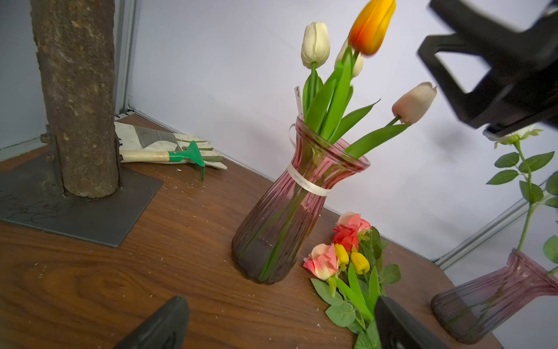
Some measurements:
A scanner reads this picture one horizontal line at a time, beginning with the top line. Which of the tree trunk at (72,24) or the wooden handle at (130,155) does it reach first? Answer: the tree trunk
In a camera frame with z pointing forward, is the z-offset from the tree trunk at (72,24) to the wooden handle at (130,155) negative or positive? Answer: positive
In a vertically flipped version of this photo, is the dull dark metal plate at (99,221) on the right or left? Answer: left
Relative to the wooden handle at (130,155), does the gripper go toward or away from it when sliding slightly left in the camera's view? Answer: toward
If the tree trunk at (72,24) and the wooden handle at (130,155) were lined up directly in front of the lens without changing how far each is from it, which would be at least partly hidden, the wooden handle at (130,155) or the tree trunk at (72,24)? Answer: the wooden handle
